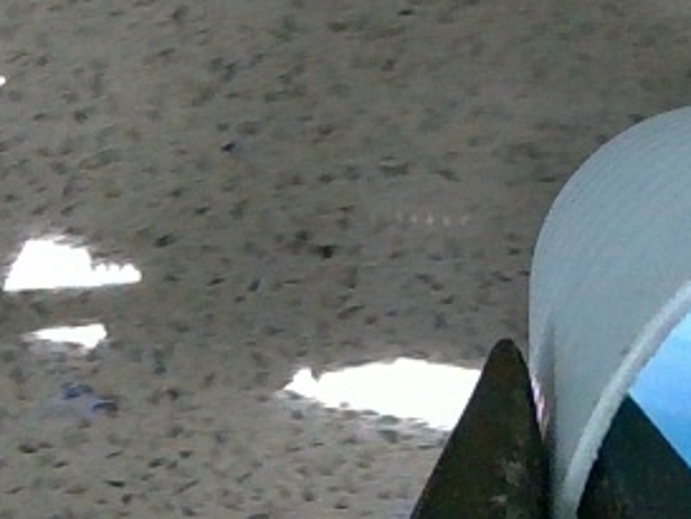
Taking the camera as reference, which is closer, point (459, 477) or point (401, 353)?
point (459, 477)

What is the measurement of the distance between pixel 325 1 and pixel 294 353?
58 mm

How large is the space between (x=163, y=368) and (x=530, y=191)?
6.7 cm

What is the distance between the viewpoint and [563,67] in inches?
6.61

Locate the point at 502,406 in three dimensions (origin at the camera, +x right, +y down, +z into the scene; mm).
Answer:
(13, 12, 86)

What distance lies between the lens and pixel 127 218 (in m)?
0.163

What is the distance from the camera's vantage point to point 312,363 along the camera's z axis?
6.73 inches

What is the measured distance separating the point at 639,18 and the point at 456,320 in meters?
0.061

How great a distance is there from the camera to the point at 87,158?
0.160 metres

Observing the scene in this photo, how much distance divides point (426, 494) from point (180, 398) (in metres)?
0.097

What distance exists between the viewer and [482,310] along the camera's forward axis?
0.173 meters

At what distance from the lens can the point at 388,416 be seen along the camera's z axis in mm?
174

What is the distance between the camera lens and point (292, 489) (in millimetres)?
174

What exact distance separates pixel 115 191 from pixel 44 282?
1.8 cm

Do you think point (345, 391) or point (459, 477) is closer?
point (459, 477)

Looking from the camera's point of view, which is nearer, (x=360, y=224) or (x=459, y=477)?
(x=459, y=477)

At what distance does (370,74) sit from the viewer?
0.164m

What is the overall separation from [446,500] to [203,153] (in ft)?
0.321

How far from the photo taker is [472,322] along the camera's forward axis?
174 millimetres

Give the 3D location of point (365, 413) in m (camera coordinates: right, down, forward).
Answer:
(0.004, 0.026, 0.174)

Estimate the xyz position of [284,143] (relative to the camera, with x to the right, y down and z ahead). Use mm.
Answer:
(-10, -19, 164)
